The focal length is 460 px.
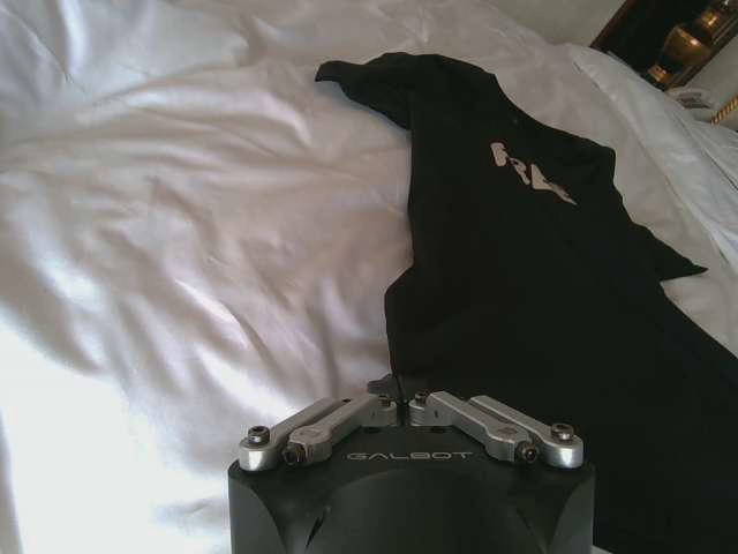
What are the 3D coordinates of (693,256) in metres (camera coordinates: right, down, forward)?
(0.495, -0.041, 0.691)

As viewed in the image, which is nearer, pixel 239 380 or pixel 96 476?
pixel 96 476

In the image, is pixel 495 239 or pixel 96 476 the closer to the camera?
pixel 96 476

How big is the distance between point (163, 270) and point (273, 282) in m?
0.07

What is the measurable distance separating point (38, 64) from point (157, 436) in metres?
0.28

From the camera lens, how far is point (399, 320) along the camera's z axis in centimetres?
32.5

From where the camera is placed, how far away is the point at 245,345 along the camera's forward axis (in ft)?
0.88

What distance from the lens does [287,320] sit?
293 millimetres

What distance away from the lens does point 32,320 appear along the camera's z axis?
0.753 ft

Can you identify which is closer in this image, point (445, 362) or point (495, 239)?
point (445, 362)

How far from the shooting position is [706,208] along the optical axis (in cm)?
93.1

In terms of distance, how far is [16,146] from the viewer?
30.2cm

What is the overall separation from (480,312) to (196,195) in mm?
235

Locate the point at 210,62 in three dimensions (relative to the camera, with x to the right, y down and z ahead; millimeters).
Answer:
(-150, -206, 421)

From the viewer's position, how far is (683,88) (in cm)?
210.4

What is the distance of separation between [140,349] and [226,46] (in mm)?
331

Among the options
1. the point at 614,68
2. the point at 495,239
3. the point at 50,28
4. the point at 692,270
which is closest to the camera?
the point at 50,28

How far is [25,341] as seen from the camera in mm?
223

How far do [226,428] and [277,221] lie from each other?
0.16 meters

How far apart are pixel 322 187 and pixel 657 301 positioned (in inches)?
15.58

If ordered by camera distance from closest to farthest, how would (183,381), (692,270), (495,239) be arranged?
(183,381) → (495,239) → (692,270)

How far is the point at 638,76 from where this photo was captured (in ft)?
4.61

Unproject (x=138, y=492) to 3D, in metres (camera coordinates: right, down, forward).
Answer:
(-0.110, 0.099, 0.213)
